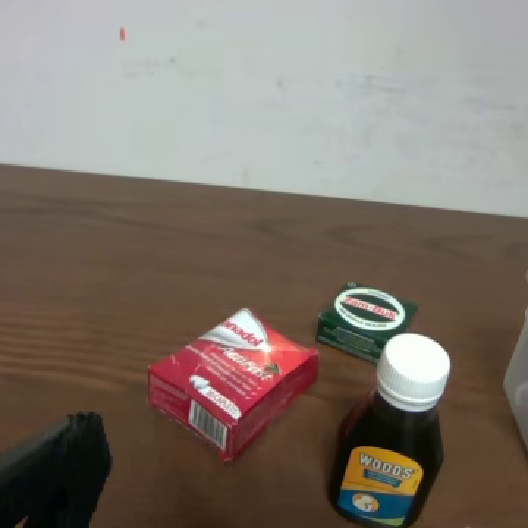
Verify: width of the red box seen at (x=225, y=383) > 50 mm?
yes

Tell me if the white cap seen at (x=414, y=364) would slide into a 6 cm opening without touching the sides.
yes

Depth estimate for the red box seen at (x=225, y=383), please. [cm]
28.1 cm

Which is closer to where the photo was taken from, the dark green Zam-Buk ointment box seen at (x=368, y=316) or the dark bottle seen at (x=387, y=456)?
the dark bottle

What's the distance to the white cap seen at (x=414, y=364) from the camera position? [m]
0.204 m

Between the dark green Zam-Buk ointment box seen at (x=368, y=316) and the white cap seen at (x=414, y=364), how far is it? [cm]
16.7 cm

